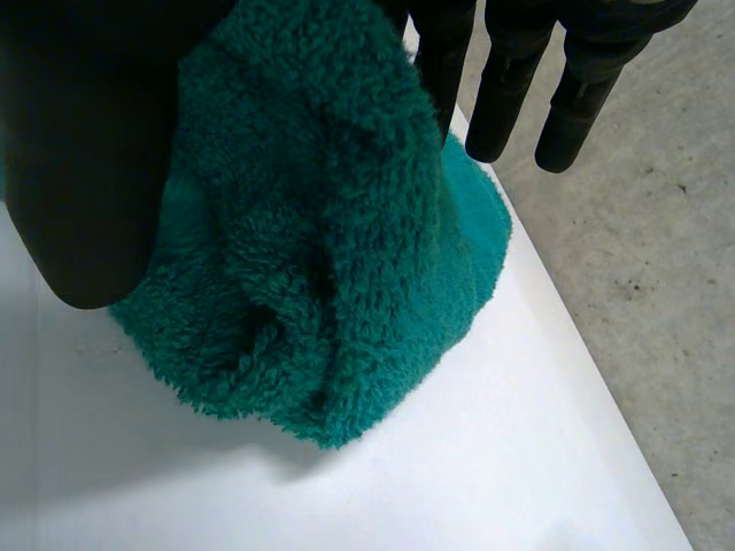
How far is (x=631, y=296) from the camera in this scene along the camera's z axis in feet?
1.656

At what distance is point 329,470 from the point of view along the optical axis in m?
0.134

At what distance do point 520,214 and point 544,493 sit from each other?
0.424 m

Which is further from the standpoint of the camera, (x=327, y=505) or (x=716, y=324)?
(x=716, y=324)

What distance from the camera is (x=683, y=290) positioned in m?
0.475

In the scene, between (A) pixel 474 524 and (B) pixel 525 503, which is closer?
(A) pixel 474 524

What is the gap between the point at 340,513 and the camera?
0.423 ft

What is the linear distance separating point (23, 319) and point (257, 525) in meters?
0.070

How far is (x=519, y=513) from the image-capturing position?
0.206 metres

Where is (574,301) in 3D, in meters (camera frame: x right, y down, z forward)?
(0.253, 0.036, 0.541)

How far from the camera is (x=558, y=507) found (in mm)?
241

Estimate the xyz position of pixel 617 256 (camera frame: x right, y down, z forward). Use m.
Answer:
(0.293, -0.018, 0.519)

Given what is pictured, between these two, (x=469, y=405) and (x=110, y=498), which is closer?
(x=110, y=498)

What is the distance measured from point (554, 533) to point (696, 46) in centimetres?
54.6

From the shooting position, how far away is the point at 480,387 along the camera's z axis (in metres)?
0.240

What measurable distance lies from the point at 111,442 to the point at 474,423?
0.166m

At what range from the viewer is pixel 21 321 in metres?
0.092
